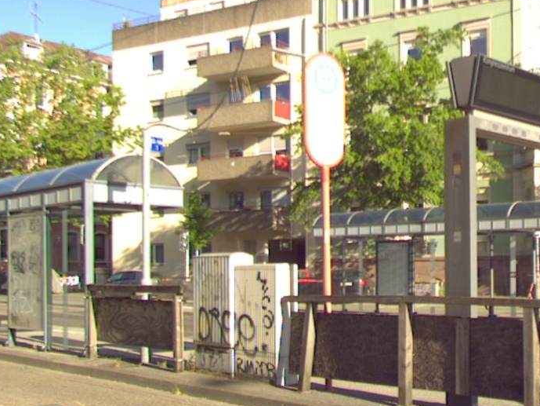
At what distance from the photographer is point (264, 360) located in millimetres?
8865

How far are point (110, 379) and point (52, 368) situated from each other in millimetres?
1611

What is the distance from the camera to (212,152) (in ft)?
150

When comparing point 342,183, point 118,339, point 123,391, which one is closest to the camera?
point 123,391

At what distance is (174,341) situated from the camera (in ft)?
32.6

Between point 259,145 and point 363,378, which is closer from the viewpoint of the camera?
point 363,378

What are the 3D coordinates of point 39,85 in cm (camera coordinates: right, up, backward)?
(-1343, 676, -5060)

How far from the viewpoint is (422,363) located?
7.11 metres

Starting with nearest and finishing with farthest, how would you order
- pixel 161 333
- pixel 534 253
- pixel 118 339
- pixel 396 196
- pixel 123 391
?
pixel 123 391, pixel 161 333, pixel 118 339, pixel 534 253, pixel 396 196

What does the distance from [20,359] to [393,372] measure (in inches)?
279

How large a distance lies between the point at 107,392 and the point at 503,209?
28.1 metres

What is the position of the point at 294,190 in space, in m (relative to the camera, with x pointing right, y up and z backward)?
(1.40, 0.62, -41.86)

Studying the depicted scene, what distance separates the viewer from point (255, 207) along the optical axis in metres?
43.4

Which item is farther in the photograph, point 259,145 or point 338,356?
point 259,145

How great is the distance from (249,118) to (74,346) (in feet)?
93.8

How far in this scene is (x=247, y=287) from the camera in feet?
30.2

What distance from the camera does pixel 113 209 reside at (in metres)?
14.9

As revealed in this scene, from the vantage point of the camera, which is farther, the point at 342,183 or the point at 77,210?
the point at 342,183

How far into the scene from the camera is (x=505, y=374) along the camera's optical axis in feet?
21.0

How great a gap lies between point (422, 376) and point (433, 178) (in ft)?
75.7

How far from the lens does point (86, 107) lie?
52.0 meters

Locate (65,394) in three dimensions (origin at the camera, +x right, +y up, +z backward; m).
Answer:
(-2.34, -2.18, -9.56)

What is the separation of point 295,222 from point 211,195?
237 inches
